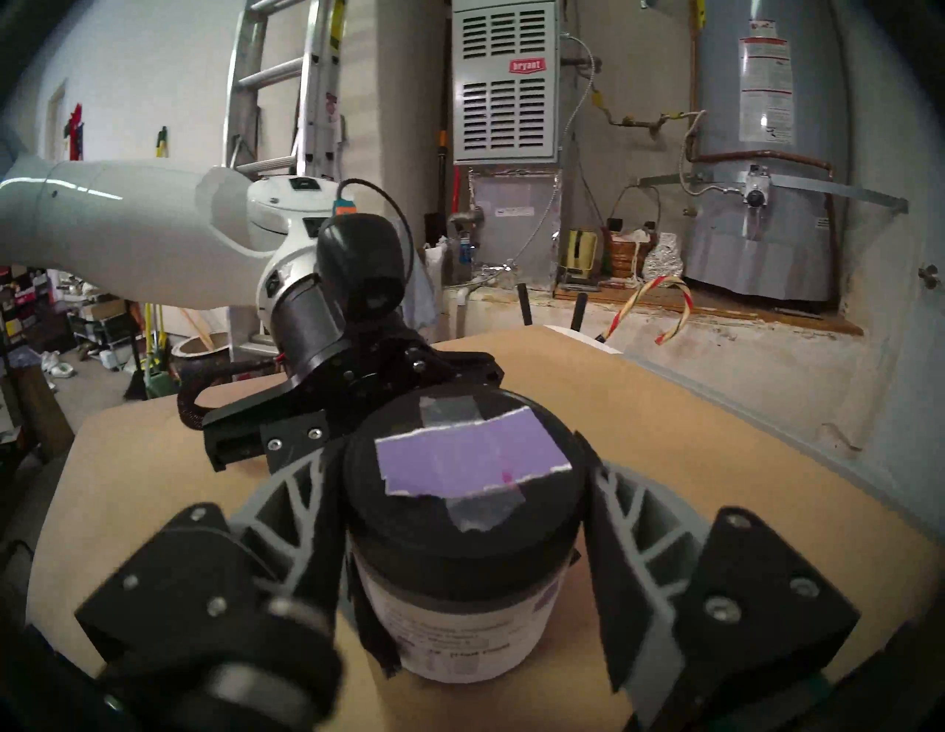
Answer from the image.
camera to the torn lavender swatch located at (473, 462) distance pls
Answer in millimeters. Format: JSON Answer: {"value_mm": 99}
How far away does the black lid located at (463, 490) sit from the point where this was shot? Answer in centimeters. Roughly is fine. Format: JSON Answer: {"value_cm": 9}
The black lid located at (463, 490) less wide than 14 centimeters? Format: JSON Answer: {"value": true}
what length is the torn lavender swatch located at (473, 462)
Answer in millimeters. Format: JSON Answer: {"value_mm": 52}
